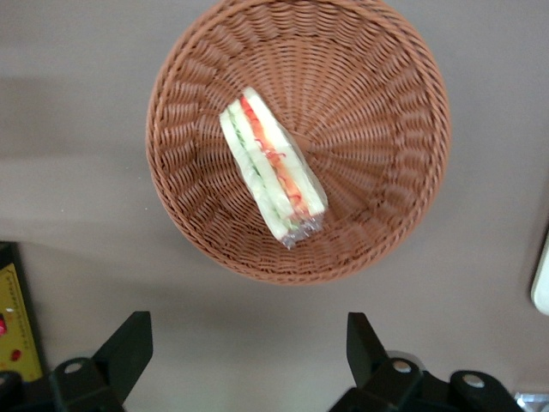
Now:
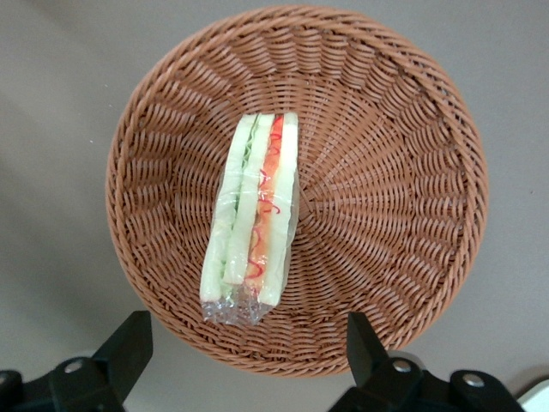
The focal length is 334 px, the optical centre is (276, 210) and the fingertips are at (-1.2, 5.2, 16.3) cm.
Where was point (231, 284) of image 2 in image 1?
[287, 217]
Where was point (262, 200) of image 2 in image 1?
[270, 156]
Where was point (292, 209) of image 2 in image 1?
[292, 148]
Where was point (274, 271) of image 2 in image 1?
[307, 190]
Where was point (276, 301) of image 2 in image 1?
[322, 208]
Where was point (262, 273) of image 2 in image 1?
[300, 197]
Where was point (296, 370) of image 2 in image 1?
[363, 262]
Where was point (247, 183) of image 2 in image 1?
[253, 153]
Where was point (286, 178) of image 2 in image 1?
[274, 131]
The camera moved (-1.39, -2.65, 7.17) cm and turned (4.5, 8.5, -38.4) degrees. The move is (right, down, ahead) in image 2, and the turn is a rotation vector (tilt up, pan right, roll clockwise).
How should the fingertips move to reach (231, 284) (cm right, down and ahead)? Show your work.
In image 1: (287, 217)
Lens distortion: small
Without the rotation = (287, 217) rotated by (-4.5, -8.5, 38.4) degrees = (225, 231)
Shift in y = 231 - 284 = -53 px
Pixels from centre = 231 - 210 = 21 px
Depth = (focal length · move down - pixels from centre · move ahead) / shift = (334 · (-2.65) - 21 · 7.17) / (-53) = (-885.1 - 150.57) / (-53) = -1035.67 / (-53) = 19.5 cm
Right of the camera = (x - centre x) · depth / focal length = (231 - 276) · 19.5 / 334 = -2.6 cm
Down from the camera = (y - centre y) · depth / focal length = (284 - 210) · 19.5 / 334 = 4.3 cm
From the fingertips = (right, down, depth) - fingertips = (-2.6, 4.3, 19.5) - (-1.2, 5.2, 16.3) = (-1.4, -0.9, 3.2) cm
Is that point where the fingertips would close? no
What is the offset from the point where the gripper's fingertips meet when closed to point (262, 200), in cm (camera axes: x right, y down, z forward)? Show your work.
In image 1: (270, 156)
Lens distortion: small
Without the rotation = (270, 156) rotated by (-4.5, -8.5, 38.4) degrees = (250, 172)
Shift in y = 172 - 200 = -28 px
Pixels from centre = 172 - 210 = -38 px
Depth = (focal length · move down - pixels from centre · move ahead) / shift = (334 · (-2.65) - (-38) · 7.17) / (-28) = (-885.1 - (-272.46)) / (-28) = -612.64 / (-28) = 21.9 cm
Right of the camera = (x - centre x) · depth / focal length = (262 - 276) · 21.9 / 334 = -0.9 cm
Down from the camera = (y - centre y) · depth / focal length = (200 - 210) · 21.9 / 334 = -0.7 cm
From the fingertips = (right, down, depth) - fingertips = (-0.9, -0.7, 21.9) - (-1.2, 5.2, 16.3) = (0.3, -5.9, 5.6) cm
Is that point where the fingertips would close? no
